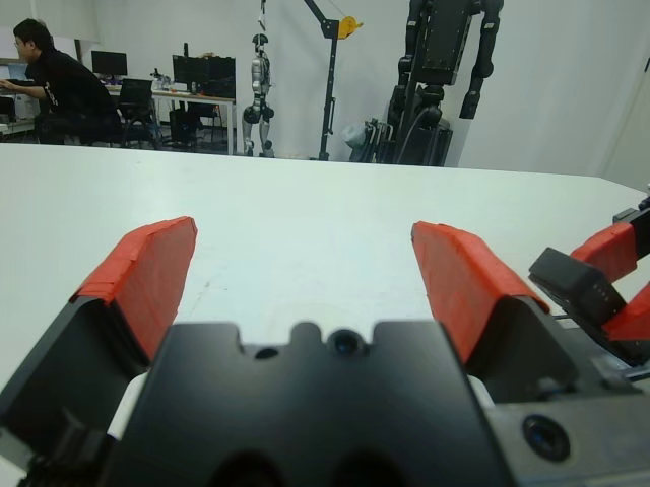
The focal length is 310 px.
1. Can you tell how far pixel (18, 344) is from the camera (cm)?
16cm
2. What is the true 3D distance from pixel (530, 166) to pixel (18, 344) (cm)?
293cm
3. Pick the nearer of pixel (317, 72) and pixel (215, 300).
pixel (215, 300)
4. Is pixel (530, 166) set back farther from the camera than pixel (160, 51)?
no
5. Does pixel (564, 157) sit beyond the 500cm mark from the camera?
no
